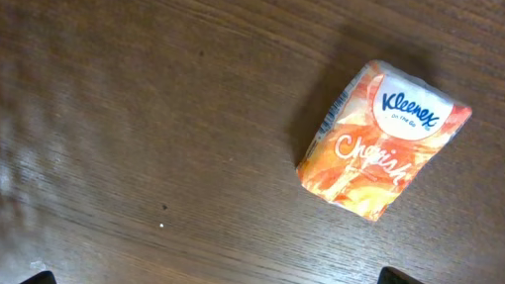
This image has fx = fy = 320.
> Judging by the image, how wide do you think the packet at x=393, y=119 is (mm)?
76 mm.
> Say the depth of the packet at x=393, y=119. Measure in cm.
15.8 cm.
